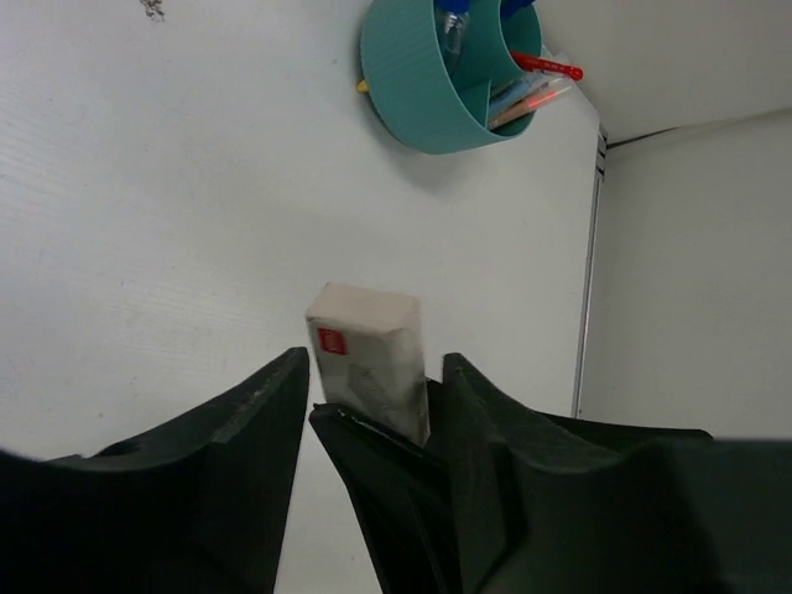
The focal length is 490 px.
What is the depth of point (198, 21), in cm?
30.5
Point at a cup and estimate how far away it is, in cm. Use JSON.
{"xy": [433, 76], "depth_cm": 34.1}
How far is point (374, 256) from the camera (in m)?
0.412
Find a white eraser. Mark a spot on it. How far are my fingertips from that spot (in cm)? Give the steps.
Where the fingertips would meet: at (373, 359), depth ≈ 14.9 cm
White eraser: at (368, 359), depth ≈ 12.8 cm
Ahead = object depth − fingertip depth = 12.8 − 14.9 = -2.1 cm
Right of the fingertips ≈ -0.1 cm
Down from the fingertips ≈ -0.2 cm
Straight-line distance = √(ahead² + right² + down²) = √((-2.1)² + (-0.1)² + (-0.2)²) = 2.1 cm
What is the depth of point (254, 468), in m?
0.094
